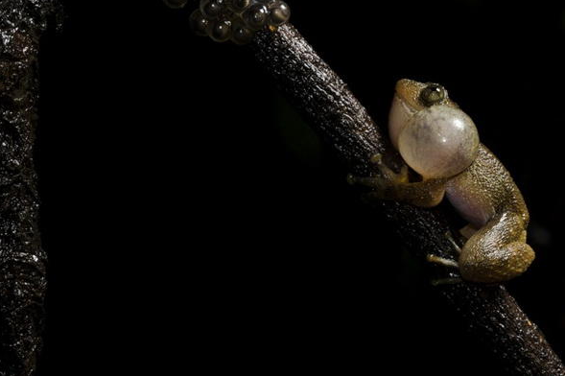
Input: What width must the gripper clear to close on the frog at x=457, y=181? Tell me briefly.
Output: Side to side, the width of the frog at x=457, y=181 is about 0.011 meters.
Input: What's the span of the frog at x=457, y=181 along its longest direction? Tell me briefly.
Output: The longest measurement of the frog at x=457, y=181 is around 0.026 meters.
